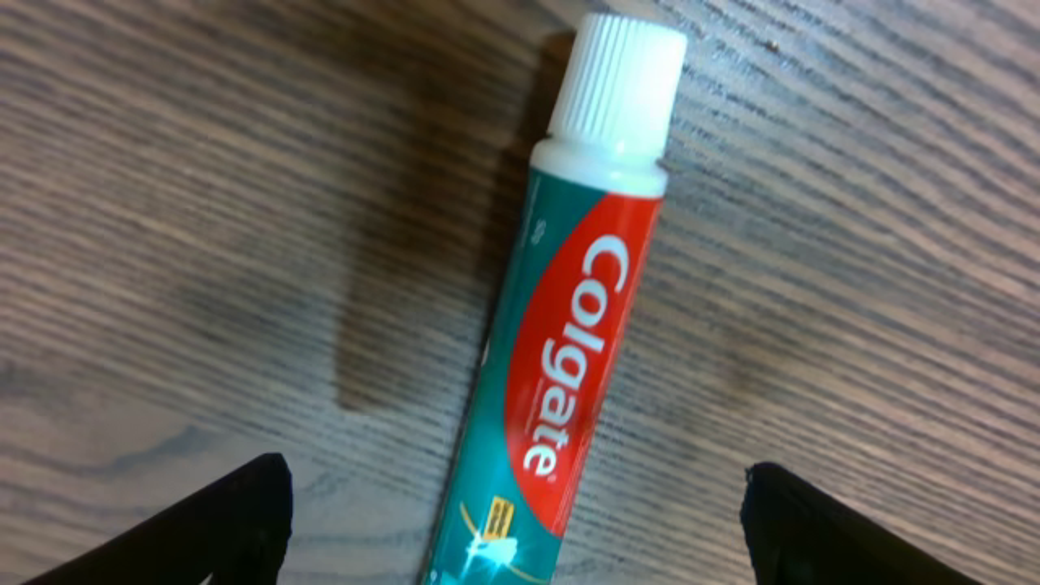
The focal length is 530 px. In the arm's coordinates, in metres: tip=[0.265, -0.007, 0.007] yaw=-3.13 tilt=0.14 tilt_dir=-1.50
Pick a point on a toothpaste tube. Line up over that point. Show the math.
Toothpaste tube: at (597, 184)
Spot straight below the gripper: (516, 477)
Gap right in the image ≈ 0.011 m
Gap up in the image ≈ 0.054 m
Image right, in the arm's axes = (cos(yaw), sin(yaw)) = (cos(-3.13), sin(-3.13)) = (-1.000, -0.012)
Image up, in the arm's axes = (-sin(yaw), cos(yaw)) = (0.012, -1.000)
Move = gap right × image right + gap up × image up = 0.011 × (-1.000, -0.012) + 0.054 × (0.012, -1.000) = (-0.010, -0.054) m
Target = tip + move = (0.265, -0.007) + (-0.010, -0.054) = (0.255, -0.061) m
Distance to move = √((-0.010)² + (-0.054)²) = 0.055 m
Lined up before the move (within 0.02 m)? 0.055 ≥ 0.02, so no
